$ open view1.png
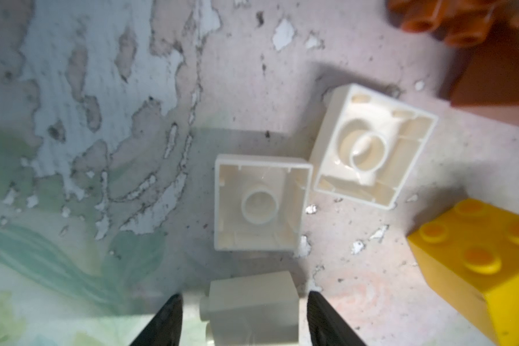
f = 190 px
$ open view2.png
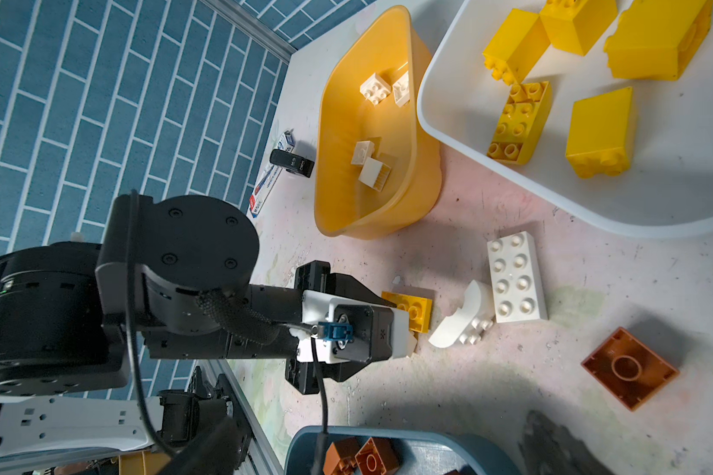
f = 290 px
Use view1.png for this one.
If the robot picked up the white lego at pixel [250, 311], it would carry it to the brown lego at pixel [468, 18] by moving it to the right in the frame.
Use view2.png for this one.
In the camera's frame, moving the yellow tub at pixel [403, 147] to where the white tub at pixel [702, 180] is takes 16.0 centimetres to the right, 8.8 centimetres down and 19.4 centimetres back.
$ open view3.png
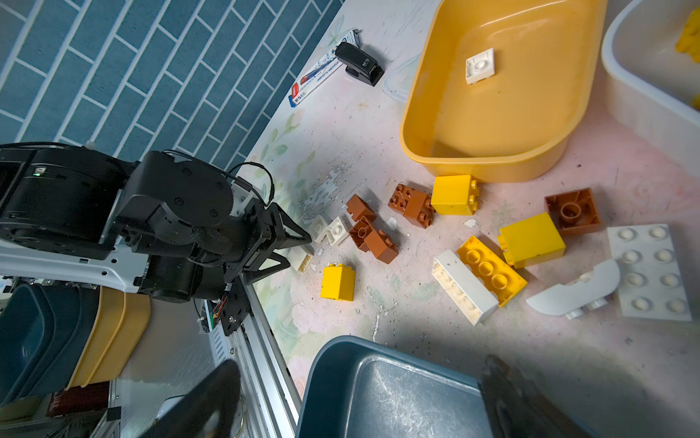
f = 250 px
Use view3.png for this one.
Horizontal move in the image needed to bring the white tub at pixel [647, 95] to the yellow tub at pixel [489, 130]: left.
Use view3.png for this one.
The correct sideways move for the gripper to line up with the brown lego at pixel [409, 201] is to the right.
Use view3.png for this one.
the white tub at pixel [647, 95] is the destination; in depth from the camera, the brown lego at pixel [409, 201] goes closer
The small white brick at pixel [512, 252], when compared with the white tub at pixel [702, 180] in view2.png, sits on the left.
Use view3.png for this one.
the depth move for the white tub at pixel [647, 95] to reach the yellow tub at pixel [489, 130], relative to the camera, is farther
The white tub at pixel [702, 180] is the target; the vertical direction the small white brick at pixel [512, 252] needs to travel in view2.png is up.
